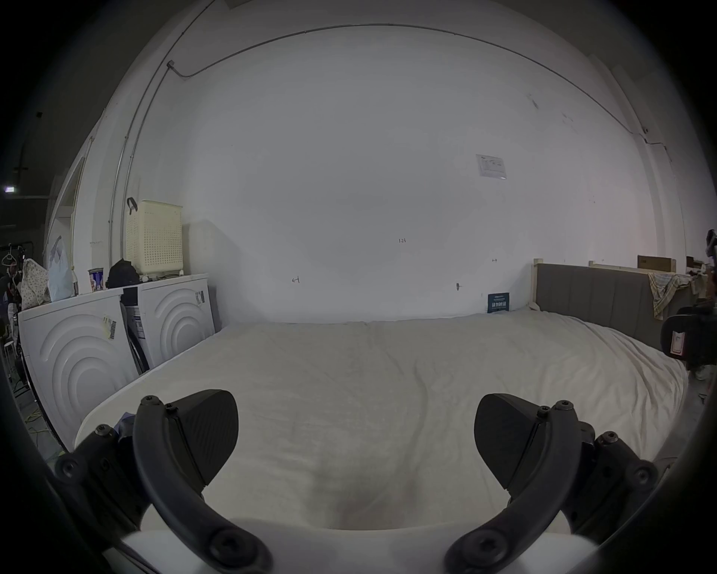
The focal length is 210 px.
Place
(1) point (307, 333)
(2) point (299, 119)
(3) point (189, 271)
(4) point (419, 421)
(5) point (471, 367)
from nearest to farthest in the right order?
1. (4) point (419, 421)
2. (5) point (471, 367)
3. (1) point (307, 333)
4. (2) point (299, 119)
5. (3) point (189, 271)

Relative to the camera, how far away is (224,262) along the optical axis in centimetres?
125.2

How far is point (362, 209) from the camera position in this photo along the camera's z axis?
1.168 meters

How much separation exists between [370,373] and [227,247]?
1.232 metres

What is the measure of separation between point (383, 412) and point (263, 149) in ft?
5.140

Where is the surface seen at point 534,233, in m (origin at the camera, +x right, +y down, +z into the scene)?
(1.220, -0.385, 1.120)

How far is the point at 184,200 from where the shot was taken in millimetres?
1207

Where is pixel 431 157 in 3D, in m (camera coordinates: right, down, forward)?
(0.443, -0.802, 1.103)

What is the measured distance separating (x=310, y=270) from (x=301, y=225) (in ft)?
0.889

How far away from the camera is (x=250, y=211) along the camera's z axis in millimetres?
1197

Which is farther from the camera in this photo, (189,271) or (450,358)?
(189,271)

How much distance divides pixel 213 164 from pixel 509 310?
2.342 metres

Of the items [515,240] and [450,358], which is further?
[515,240]

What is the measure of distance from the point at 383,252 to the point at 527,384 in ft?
3.137

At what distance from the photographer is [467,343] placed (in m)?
0.766

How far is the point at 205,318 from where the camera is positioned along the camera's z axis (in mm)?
1096

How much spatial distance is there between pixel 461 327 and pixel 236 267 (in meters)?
1.389

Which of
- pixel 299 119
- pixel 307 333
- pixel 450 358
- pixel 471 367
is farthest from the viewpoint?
pixel 299 119

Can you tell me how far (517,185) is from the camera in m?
1.086

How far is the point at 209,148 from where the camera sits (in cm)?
113.9

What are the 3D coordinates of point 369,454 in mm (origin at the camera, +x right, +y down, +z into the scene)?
(19, 309, 317)

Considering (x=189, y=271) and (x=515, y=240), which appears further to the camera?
(x=189, y=271)

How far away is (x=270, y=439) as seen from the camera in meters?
0.344
